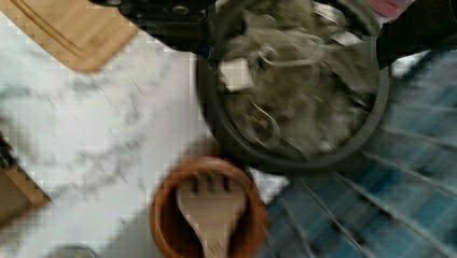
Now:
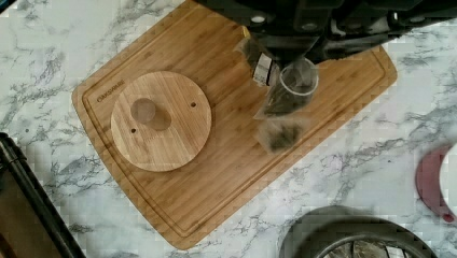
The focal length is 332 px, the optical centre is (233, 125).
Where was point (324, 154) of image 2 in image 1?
out of view
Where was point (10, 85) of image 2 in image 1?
out of view
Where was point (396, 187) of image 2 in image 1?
out of view
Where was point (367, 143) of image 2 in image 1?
out of view
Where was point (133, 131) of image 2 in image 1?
out of view
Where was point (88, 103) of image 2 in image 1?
out of view
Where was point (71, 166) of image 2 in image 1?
out of view
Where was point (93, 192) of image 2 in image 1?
out of view
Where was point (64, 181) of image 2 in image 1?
out of view
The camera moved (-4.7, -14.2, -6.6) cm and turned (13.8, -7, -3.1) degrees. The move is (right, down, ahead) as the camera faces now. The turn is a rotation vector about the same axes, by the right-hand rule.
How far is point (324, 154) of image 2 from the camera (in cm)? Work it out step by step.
Same point in image 1: out of view, so can't triangulate
Estimated depth ≈ 47.8 cm
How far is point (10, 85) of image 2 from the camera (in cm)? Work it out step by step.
Same point in image 1: out of view, so can't triangulate
Estimated depth ≈ 54.7 cm
